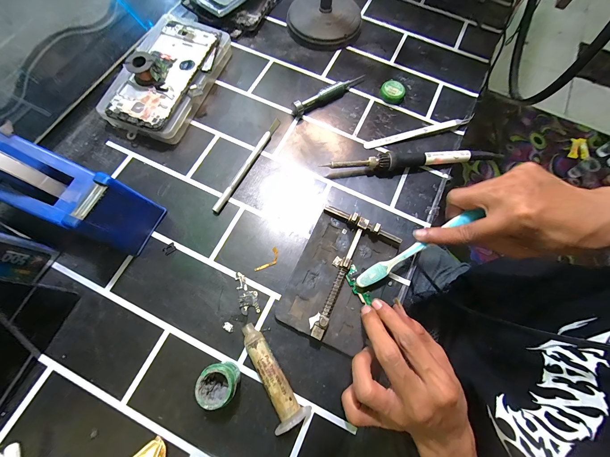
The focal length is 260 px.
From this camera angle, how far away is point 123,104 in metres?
0.29

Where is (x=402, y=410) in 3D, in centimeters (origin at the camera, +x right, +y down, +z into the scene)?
(7.7, 14.4, 20.3)

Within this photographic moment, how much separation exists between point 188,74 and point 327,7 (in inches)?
8.53

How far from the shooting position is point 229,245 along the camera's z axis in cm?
27.5

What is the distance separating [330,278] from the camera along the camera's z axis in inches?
10.16

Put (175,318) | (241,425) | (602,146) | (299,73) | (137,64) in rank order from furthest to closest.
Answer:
(602,146), (299,73), (137,64), (175,318), (241,425)

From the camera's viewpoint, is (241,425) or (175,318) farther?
(175,318)

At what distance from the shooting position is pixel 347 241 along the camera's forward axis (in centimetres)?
26.9

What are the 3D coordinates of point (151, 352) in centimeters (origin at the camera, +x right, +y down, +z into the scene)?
(-14.1, 11.4, 23.7)

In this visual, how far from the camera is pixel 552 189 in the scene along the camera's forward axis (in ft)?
0.72

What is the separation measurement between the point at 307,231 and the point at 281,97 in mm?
189

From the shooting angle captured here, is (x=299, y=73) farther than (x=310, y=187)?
Yes

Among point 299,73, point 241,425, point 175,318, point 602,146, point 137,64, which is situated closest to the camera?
point 241,425

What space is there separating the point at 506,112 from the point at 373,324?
1.57m

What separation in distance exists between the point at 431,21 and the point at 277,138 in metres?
0.34

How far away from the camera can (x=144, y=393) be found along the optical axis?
227 millimetres

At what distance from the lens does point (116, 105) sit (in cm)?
29.3

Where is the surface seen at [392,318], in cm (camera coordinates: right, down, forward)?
(7.9, 8.1, 23.1)

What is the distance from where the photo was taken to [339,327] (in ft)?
0.80

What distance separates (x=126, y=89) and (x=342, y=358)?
1.242 ft

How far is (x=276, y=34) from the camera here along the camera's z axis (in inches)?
14.76

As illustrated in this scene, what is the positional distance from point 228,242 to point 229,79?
23.0 centimetres

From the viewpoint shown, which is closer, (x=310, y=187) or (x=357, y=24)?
(x=310, y=187)
